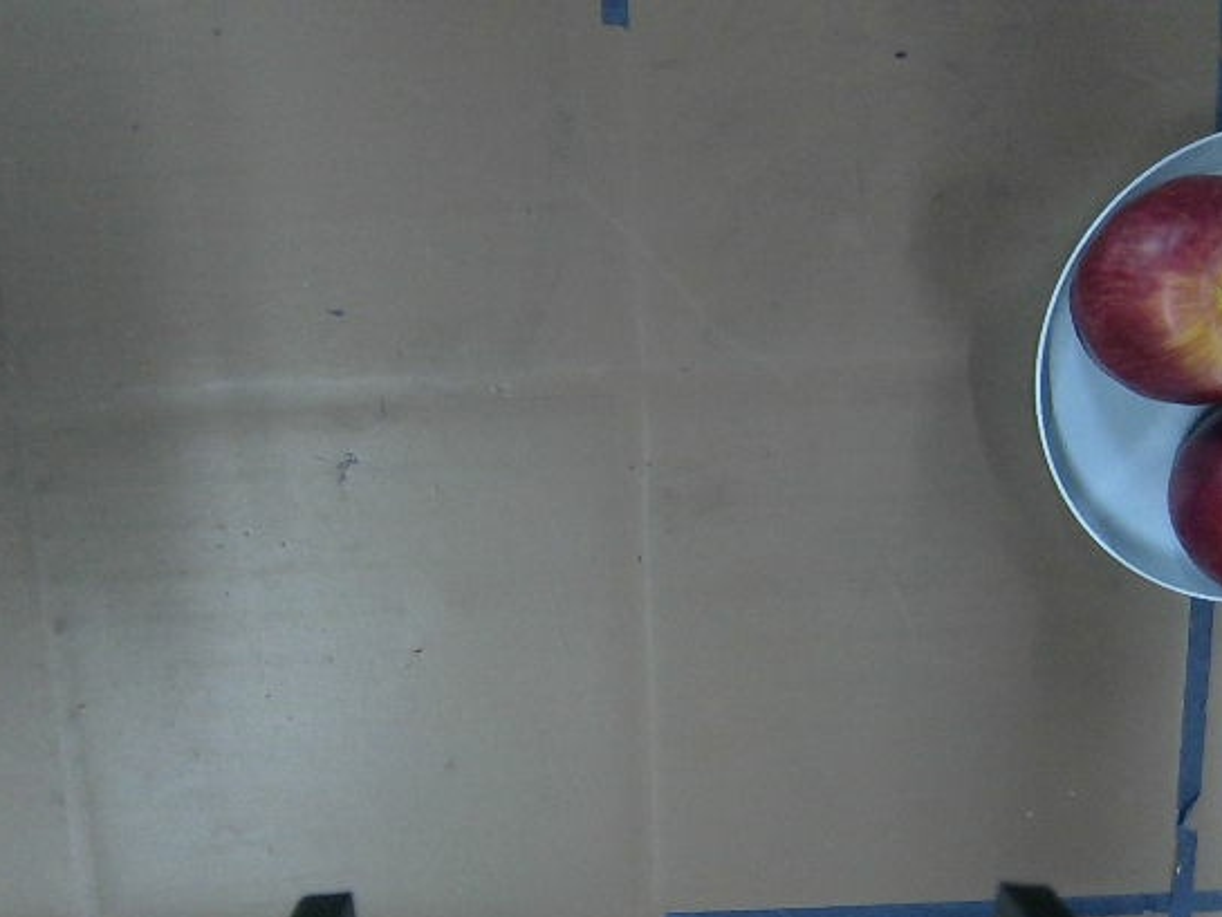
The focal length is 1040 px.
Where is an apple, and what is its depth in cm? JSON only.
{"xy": [1187, 292], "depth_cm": 34.4}
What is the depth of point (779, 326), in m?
0.412
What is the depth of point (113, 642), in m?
0.432
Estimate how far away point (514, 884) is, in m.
0.451
